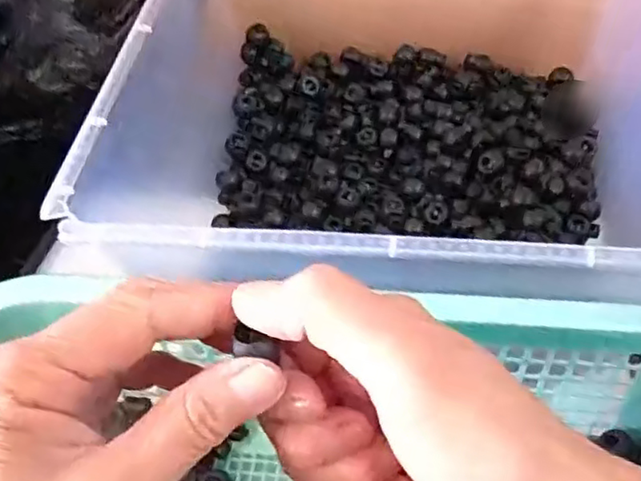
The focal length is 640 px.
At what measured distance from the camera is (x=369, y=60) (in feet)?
1.631

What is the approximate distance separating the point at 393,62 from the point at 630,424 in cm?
30.7

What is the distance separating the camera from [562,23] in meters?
0.469

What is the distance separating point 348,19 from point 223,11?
0.092 metres

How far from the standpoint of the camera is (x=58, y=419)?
0.577 ft

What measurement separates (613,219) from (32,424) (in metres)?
0.339

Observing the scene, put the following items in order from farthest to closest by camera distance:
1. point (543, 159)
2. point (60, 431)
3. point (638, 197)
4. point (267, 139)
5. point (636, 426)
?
point (267, 139) > point (543, 159) > point (638, 197) > point (636, 426) > point (60, 431)

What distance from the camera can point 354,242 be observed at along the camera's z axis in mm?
256

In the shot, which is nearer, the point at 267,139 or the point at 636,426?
the point at 636,426

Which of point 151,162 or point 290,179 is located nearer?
point 151,162

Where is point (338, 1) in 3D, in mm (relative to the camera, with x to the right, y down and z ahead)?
(15, -177, 489)

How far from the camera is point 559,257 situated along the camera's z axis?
0.243 m

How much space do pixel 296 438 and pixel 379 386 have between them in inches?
1.74

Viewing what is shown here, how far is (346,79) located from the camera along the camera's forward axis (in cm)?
49.5

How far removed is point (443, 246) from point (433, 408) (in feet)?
0.346

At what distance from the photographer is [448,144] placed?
1.467 feet

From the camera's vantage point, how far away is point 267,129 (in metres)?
0.477

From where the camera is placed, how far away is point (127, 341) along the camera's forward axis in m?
0.184

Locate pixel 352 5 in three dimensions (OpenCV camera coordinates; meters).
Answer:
(0.025, -0.174, 0.488)

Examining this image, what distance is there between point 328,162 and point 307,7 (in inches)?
4.74

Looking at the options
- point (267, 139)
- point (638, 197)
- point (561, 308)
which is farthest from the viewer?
point (267, 139)

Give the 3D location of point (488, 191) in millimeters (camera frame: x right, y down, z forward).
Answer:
(109, -31, 409)

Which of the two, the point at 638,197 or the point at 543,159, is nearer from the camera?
the point at 638,197
